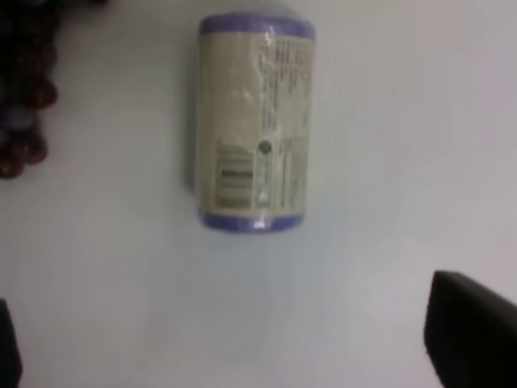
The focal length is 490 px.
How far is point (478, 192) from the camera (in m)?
0.312
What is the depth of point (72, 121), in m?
0.306
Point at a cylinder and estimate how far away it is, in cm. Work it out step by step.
Position in the image: (255, 56)
Endpoints: (198, 121), (310, 123)
Apparent size = √((310 - 198)² + (123 - 121)²) = 112 px
True size ≈ 5.9 cm
Depth = focal length × true size / apparent size = 490 × 5.9 / 112 = 25.8 cm
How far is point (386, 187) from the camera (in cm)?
31.1
